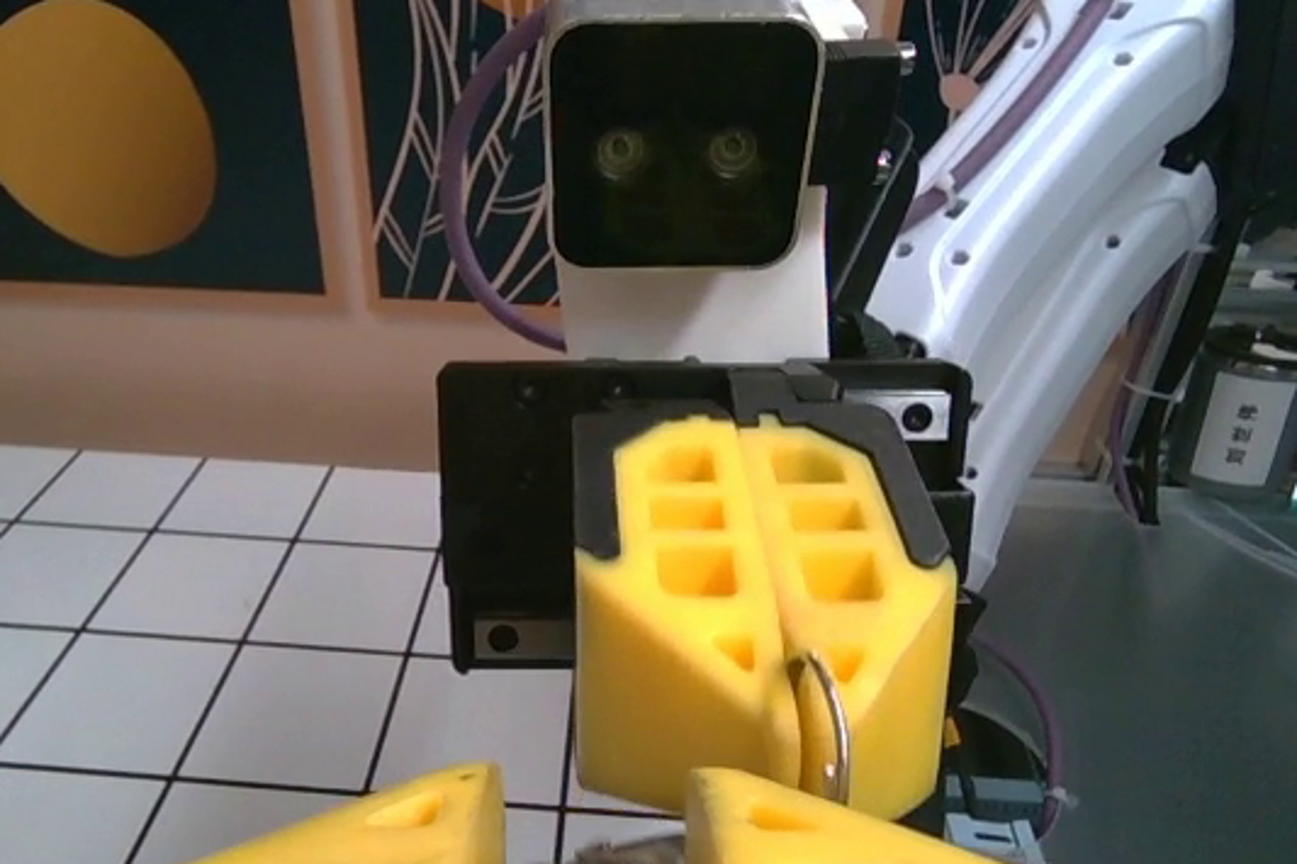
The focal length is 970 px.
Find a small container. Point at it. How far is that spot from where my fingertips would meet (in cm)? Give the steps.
Where the fingertips would meet: pixel (593, 813), depth ≈ 9.4 cm
Small container: pixel (1256, 378), depth ≈ 65.9 cm
Forward = object depth − fingertip depth = 65.9 − 9.4 = 56.5 cm
Right of the fingertips ≈ 46.7 cm
Down from the fingertips ≈ -9.3 cm
Distance = √(forward² + right² + down²) = √(56.5² + 46.7² + (-9.3)²) = 73.9 cm
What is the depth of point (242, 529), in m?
0.66
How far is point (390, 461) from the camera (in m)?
0.80
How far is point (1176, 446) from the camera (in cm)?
71.0
